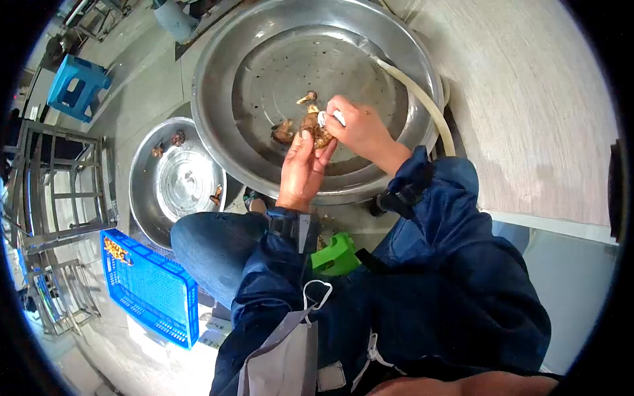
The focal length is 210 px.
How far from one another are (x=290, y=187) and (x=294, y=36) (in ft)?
2.067

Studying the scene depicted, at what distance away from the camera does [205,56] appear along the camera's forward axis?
17.09 inches

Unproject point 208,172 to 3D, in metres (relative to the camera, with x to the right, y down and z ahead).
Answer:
(-0.461, -0.105, 0.778)

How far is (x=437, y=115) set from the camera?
1.539 ft

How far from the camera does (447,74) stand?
63.6cm

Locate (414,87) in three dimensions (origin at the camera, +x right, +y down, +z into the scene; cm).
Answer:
(30.5, -33.8, 51.6)

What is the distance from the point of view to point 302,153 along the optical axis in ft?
1.141

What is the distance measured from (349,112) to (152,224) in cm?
93.3

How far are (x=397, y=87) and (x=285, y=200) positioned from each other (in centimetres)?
58.1

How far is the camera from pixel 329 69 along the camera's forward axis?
612mm

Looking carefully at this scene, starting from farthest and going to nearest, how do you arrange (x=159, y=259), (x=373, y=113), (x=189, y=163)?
1. (x=189, y=163)
2. (x=159, y=259)
3. (x=373, y=113)

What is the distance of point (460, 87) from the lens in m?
0.615

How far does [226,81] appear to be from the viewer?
1.766 ft

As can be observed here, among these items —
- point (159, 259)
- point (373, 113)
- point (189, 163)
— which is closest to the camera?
point (373, 113)

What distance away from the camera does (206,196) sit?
773 mm

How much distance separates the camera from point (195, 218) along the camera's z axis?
34.6cm

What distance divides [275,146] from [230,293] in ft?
1.490

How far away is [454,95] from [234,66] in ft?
2.950

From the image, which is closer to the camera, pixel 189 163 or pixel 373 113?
pixel 373 113

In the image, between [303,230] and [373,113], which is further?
[303,230]

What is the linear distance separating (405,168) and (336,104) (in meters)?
0.151

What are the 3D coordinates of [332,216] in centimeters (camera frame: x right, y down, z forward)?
(6.5, 7.6, 83.1)
